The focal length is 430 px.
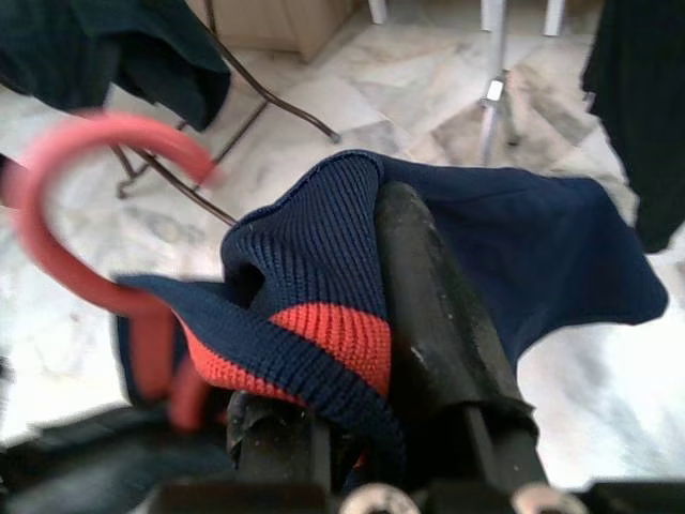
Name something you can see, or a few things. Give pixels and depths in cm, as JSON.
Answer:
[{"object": "hook", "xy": [33, 206], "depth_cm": 11.1}]

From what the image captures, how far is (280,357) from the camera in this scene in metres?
0.06

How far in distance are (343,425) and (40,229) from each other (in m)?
0.10

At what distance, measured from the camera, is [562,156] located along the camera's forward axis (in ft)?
3.38

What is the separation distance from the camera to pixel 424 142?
3.839ft

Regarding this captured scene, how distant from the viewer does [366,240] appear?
64 millimetres

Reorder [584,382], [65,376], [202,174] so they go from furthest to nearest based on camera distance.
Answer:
[65,376]
[584,382]
[202,174]

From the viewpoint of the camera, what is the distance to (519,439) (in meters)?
0.07

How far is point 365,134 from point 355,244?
1238 millimetres

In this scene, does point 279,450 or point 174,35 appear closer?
point 279,450

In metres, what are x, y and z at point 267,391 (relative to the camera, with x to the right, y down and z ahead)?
(-0.012, 0.022, 0.066)

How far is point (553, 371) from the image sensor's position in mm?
796

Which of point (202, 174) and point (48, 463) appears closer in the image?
point (202, 174)

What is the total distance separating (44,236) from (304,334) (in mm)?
94

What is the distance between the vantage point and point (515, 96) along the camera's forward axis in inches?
46.54

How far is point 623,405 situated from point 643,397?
1.44 inches

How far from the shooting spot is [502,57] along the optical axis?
28.12 inches

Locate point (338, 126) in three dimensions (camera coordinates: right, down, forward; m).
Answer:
(-0.013, -0.374, 1.304)
